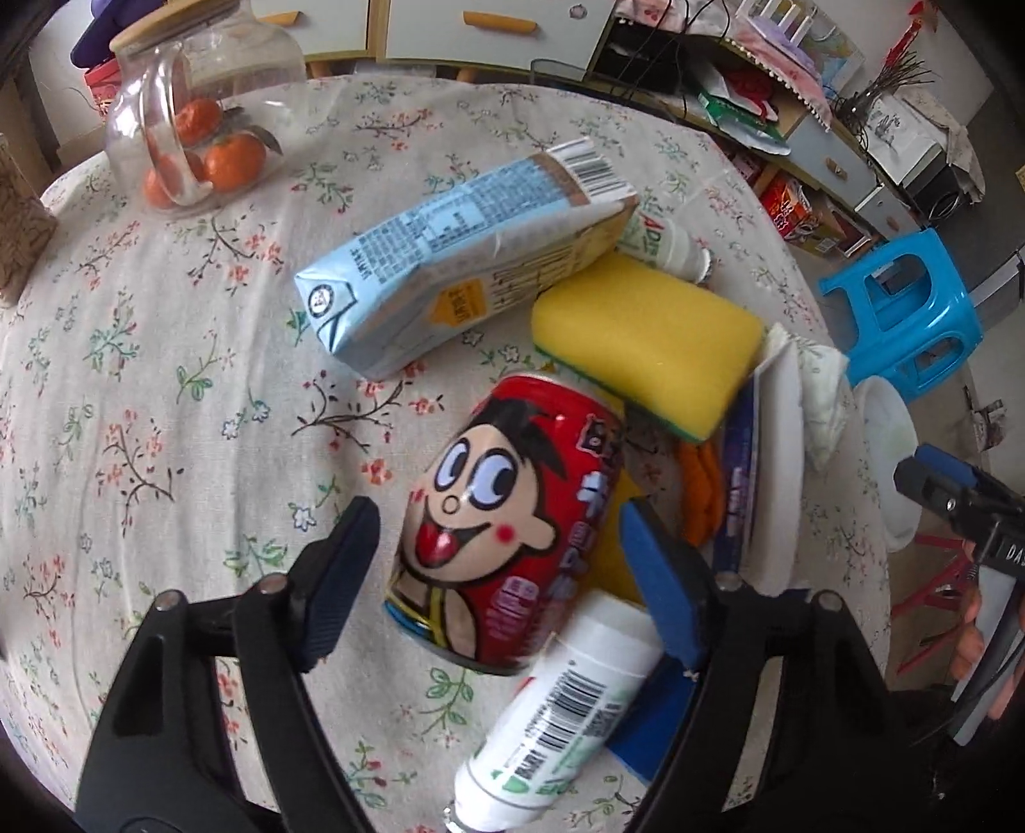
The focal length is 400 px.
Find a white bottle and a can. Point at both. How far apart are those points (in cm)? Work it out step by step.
White bottle: at (585, 681), depth ≈ 9.4 cm
Can: at (507, 513), depth ≈ 9.7 cm
Gap across the image ≈ 6.0 cm
Depth gap = 9.7 − 9.4 = 0.3 cm
Total distance = √(gap across the image² + depth gap²) = √(6.0² + 0.3²) = 6.0 cm
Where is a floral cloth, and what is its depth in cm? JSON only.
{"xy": [183, 435], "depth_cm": 12.3}
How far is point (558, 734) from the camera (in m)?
0.087
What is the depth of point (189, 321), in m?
0.139
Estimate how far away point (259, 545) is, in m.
0.119
